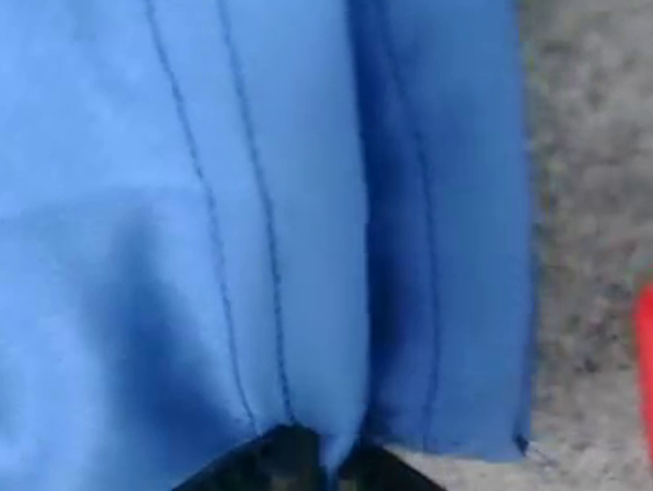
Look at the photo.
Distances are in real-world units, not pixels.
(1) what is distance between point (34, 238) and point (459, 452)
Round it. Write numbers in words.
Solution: six centimetres
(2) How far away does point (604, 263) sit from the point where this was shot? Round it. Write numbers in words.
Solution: nine centimetres
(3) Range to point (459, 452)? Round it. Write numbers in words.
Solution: eleven centimetres
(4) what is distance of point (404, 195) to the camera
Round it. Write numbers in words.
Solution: nine centimetres
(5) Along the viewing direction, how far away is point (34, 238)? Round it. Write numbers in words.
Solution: ten centimetres
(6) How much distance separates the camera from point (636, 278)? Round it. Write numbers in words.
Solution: nine centimetres
